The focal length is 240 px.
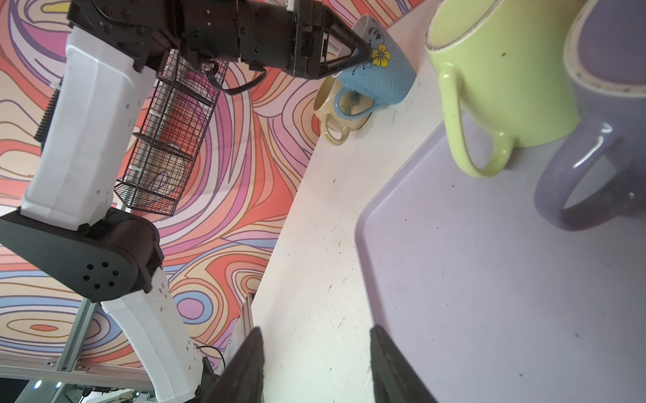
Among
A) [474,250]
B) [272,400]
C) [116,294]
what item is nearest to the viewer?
[474,250]

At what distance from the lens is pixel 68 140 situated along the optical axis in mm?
217

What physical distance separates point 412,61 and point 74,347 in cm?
94.2

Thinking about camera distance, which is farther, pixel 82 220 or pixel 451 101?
pixel 82 220

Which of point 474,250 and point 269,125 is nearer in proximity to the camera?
point 474,250

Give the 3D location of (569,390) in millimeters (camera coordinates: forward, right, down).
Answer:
(129, 129, 93)

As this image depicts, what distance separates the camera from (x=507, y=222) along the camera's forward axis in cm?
18.2

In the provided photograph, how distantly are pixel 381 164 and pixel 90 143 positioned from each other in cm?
34.1

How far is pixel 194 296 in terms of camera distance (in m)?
0.657

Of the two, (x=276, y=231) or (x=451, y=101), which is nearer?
(x=451, y=101)

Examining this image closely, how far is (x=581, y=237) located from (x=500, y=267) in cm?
4.5

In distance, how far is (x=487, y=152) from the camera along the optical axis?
21.4 cm

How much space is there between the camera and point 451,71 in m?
0.154

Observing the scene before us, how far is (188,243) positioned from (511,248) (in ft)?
2.238

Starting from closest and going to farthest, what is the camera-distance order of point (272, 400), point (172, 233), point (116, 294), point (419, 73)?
point (116, 294) < point (419, 73) < point (272, 400) < point (172, 233)

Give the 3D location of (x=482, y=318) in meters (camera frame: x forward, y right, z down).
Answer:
(0.173, 0.113, 0.078)

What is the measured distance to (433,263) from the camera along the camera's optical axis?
8.71 inches

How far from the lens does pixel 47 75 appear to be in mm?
468

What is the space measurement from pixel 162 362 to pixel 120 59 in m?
0.366

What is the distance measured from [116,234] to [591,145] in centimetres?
40.2

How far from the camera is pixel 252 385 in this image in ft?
0.246

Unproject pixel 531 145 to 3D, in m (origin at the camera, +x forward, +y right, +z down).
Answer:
(0.185, 0.156, -0.039)

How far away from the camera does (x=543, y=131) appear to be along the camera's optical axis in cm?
17.1
